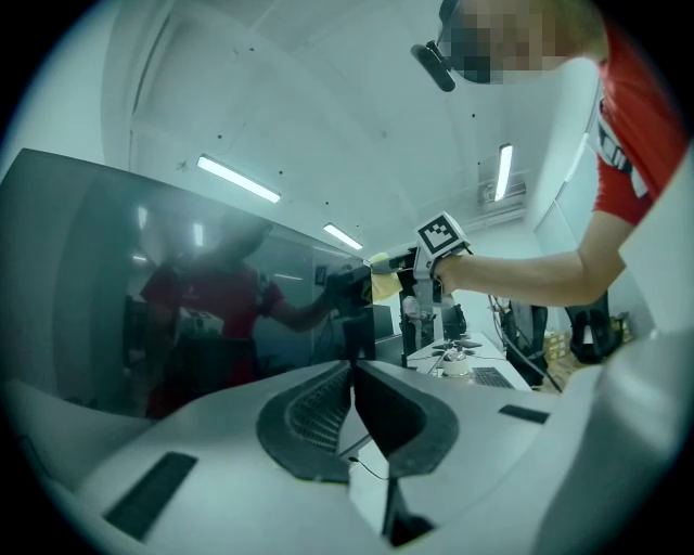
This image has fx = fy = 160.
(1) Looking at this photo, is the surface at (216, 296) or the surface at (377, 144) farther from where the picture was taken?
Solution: The surface at (377, 144)
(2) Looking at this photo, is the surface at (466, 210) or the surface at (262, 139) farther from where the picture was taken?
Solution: The surface at (466, 210)
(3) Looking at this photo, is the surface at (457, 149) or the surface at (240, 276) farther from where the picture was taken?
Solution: The surface at (457, 149)
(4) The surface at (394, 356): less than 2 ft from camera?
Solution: No
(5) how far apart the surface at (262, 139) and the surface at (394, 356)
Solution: 9.7 ft
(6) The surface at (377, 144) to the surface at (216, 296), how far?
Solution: 9.2 ft
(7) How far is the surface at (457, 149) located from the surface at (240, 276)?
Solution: 11.3 ft
